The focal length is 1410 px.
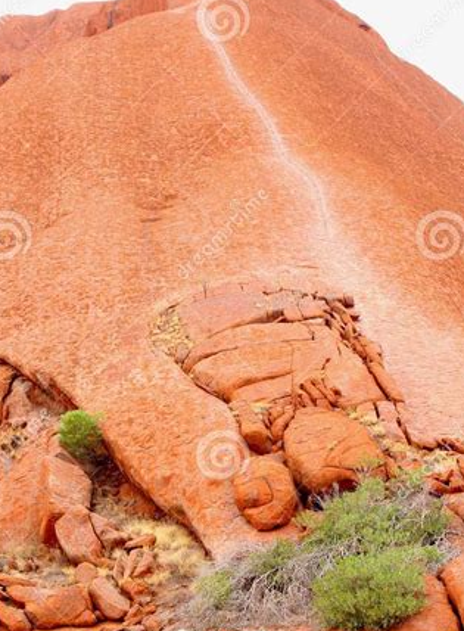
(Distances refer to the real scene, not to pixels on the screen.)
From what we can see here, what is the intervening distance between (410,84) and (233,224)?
28655mm

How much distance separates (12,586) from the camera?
26.9 metres

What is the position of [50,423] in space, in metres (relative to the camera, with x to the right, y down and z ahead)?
(-4.21, 2.51, 32.63)

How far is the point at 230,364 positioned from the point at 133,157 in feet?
47.9

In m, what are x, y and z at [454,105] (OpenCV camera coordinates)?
(10.74, -10.13, 68.25)

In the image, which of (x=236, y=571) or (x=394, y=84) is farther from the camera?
(x=394, y=84)

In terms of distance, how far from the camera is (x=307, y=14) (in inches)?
2424

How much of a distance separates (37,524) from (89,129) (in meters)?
18.5

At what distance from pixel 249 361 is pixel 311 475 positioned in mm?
4469

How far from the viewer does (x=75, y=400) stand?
32265 millimetres

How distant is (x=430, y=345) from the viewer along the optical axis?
34.1 meters

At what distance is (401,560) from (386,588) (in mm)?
978

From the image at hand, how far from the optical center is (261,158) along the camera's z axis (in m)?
42.4

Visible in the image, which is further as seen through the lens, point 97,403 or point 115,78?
point 115,78

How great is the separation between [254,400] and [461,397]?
5104 mm

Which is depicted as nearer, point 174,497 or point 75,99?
point 174,497

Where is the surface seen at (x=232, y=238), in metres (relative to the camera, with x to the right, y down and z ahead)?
(0.00, -2.06, 37.57)

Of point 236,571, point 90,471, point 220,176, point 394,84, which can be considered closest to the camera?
point 236,571

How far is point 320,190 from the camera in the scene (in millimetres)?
41262

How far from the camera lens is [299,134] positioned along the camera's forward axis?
44969 mm

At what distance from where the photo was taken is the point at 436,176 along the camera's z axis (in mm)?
49678

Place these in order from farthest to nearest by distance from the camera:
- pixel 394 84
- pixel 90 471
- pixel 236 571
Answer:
1. pixel 394 84
2. pixel 90 471
3. pixel 236 571

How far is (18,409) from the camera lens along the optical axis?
3361cm
